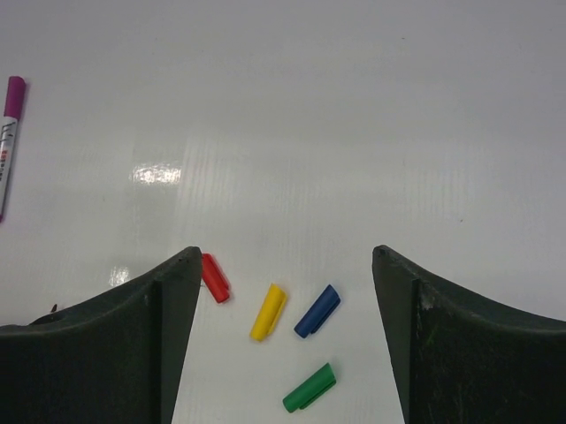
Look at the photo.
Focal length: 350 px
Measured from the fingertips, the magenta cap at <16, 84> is 0.341 meters away.
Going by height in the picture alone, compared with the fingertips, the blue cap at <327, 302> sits lower.
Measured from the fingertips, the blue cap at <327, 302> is 0.112 meters away.
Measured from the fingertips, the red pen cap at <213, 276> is 0.131 meters away.
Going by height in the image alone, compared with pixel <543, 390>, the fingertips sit higher.
